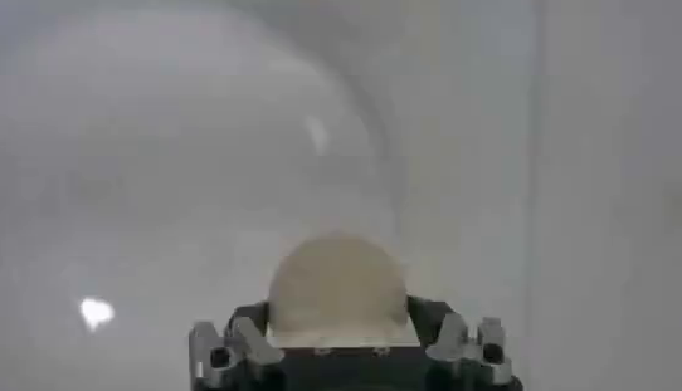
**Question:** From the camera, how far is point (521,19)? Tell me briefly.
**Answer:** The distance between the lens and point (521,19) is 425 mm.

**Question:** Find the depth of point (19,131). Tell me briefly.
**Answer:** The distance between the lens and point (19,131) is 255 mm.

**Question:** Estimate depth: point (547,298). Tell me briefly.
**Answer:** The range from the camera to point (547,298) is 429 mm.

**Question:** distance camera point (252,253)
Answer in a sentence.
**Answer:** The distance from the camera to point (252,253) comes out to 319 mm.

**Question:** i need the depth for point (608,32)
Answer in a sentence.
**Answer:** From the viewpoint of this photo, point (608,32) is 400 mm away.

